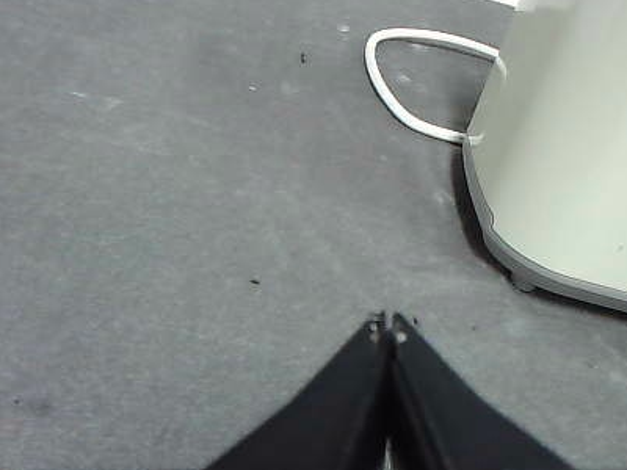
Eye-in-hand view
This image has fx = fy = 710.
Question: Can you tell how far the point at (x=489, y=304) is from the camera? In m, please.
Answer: About 0.340 metres.

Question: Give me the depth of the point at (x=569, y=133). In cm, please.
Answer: About 30.0 centimetres.

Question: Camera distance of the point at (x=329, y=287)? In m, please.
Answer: About 0.327 metres.

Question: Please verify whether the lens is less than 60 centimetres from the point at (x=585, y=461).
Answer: Yes.

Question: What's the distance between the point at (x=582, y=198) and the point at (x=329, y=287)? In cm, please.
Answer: About 12.1 centimetres.

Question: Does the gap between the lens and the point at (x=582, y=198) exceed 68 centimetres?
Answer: No.

